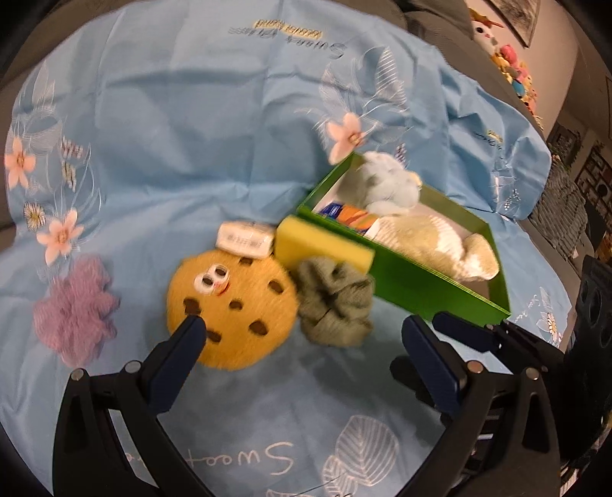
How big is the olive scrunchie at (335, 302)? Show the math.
Physical size ≈ 7.9 cm
Edge pixels: (328, 346), (332, 258)
Size in pixels = √((332 - 328)² + (346 - 258)²) = 88 px
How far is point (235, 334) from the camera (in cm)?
17.9
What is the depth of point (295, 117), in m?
0.289
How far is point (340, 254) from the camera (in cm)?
20.3
